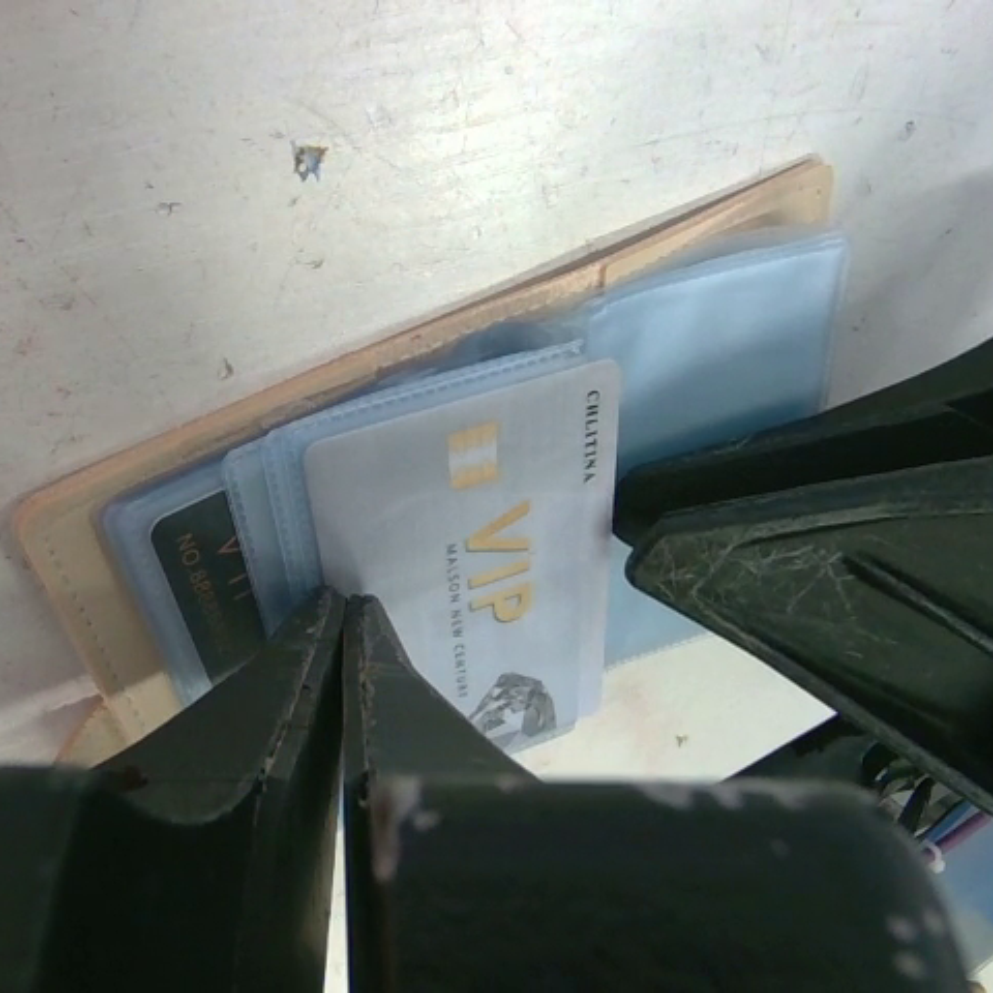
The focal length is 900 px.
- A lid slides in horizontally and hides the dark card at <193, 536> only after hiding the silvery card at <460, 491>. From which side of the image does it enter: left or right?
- Right.
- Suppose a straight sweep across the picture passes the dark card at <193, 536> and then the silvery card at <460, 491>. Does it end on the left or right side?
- Right.
